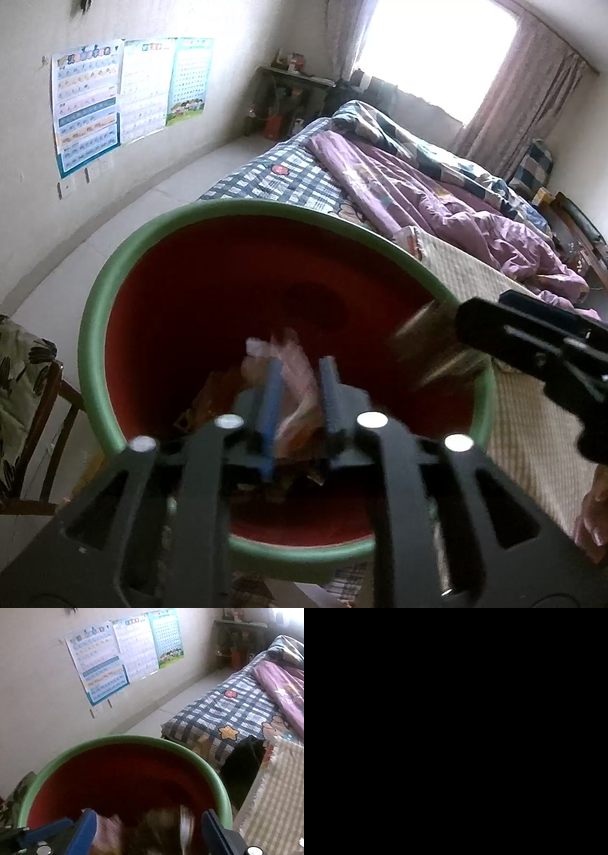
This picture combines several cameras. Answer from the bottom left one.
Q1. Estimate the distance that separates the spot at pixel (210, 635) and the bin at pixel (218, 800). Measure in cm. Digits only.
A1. 258.1

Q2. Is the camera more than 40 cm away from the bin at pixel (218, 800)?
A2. no

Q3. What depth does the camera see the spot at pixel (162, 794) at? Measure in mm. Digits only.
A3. 280

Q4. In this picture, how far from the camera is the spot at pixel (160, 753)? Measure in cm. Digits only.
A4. 25.3

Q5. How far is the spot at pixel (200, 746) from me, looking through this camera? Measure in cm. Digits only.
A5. 76.2

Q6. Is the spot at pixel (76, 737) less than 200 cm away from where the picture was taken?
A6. yes

